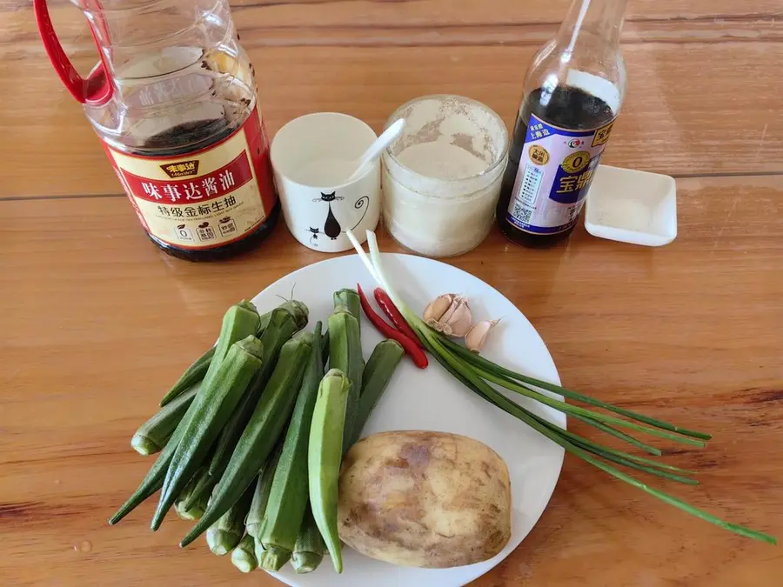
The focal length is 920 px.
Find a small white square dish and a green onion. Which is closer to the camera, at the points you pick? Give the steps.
Small white square dish: at (632, 206), depth: about 74.5 cm
Green onion: at (559, 436), depth: about 59.3 cm
Compare the depths: 59.3 < 74.5
Closer: green onion
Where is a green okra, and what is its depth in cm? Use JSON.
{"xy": [292, 468], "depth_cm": 55.8}
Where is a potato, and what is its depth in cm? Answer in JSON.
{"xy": [424, 500], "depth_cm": 54.3}
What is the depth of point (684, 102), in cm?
81.4
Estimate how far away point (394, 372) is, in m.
0.639
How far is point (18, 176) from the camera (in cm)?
75.0
